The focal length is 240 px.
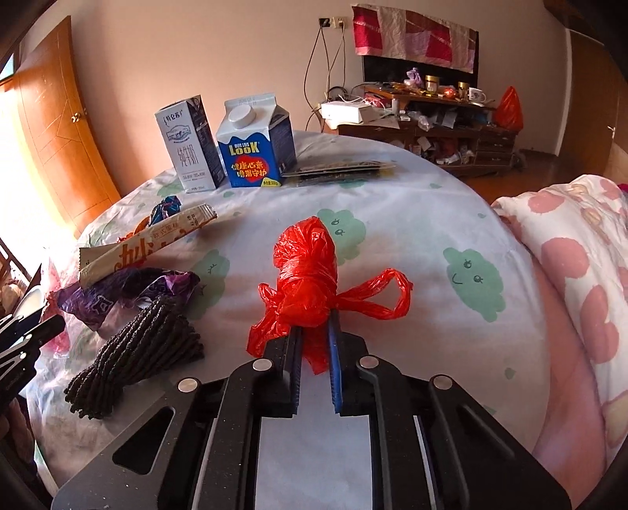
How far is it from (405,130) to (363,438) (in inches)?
55.52

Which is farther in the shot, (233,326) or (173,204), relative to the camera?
(173,204)

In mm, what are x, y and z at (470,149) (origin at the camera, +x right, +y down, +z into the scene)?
(1126, -760, 1309)

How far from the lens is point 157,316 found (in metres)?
0.121

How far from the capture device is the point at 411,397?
6.5cm

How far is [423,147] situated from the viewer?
1.289 metres

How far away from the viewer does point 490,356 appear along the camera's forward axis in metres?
0.109

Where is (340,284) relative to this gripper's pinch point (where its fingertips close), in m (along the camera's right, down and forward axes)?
(0.020, -0.017, 0.043)

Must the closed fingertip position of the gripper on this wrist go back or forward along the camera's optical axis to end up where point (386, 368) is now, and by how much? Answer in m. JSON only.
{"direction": "back", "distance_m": 0.057}

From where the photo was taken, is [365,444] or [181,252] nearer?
[365,444]

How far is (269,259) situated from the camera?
20.0cm

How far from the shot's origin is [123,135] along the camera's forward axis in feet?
3.991

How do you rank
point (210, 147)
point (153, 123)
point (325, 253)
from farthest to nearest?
point (153, 123) → point (210, 147) → point (325, 253)

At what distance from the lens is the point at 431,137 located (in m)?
1.259

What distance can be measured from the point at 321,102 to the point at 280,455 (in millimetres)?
1741

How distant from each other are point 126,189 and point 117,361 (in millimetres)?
2101

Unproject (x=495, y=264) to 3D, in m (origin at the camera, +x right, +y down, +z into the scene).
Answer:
(0.148, 0.005, 0.153)

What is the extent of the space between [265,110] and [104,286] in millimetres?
248

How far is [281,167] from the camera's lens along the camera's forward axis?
0.934ft

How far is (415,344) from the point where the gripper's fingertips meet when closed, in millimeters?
64

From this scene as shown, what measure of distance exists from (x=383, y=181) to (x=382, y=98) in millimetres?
1295

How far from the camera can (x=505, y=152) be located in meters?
1.298

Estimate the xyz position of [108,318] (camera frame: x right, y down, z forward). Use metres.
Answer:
(-0.200, 0.060, 0.172)

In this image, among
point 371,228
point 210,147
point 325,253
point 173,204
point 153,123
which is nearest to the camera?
point 325,253

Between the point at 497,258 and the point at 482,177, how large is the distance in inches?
72.34

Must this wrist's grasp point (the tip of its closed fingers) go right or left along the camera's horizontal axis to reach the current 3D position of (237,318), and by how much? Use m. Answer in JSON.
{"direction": "left", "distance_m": 0.053}

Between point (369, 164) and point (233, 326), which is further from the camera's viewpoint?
point (369, 164)
